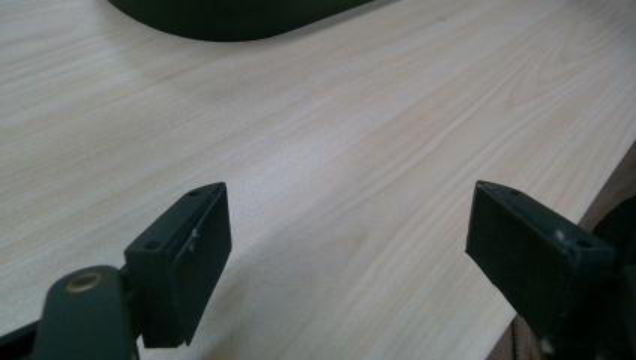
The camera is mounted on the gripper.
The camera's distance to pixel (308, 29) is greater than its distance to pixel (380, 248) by 5 centimeters.
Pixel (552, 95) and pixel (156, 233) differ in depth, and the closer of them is pixel (156, 233).
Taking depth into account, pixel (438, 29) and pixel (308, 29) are 10 centimeters apart.
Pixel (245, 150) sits 15 centimeters from the camera.
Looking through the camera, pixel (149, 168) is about 14 centimeters away.
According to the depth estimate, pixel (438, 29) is 23 centimeters from the camera.
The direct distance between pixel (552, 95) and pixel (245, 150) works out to 21 centimeters.
